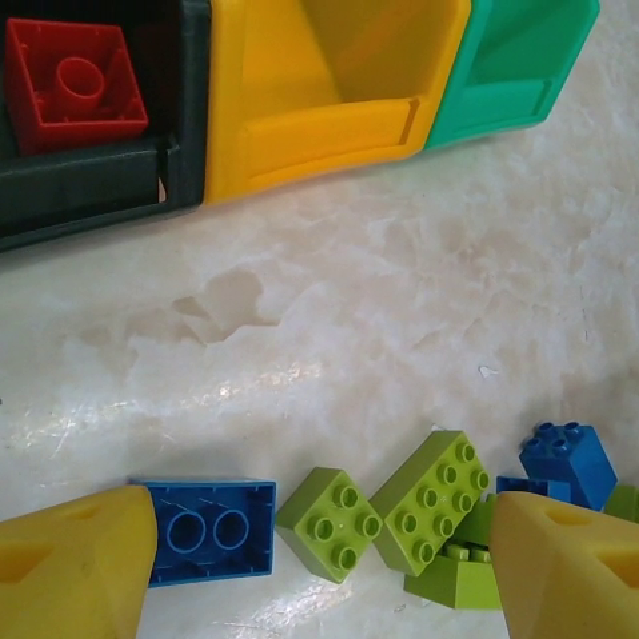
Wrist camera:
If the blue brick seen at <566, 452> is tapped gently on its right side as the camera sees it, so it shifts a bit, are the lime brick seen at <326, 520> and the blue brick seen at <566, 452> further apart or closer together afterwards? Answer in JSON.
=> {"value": "closer together"}
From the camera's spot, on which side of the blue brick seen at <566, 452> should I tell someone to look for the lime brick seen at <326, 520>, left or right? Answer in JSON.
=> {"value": "left"}
